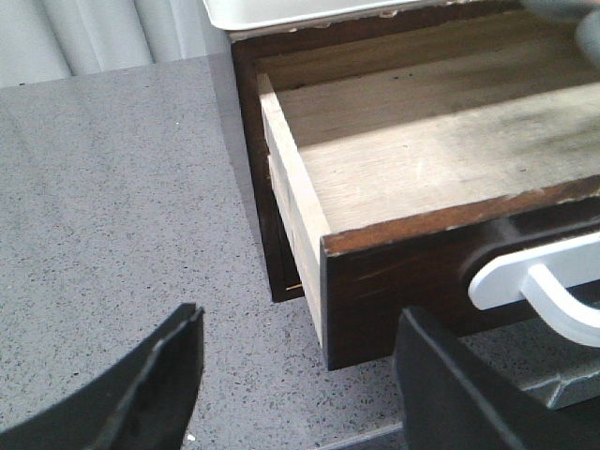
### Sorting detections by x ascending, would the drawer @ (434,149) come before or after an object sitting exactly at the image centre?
After.

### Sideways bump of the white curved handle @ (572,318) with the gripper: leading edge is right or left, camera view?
Right.

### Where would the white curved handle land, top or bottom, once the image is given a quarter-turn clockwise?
Bottom.

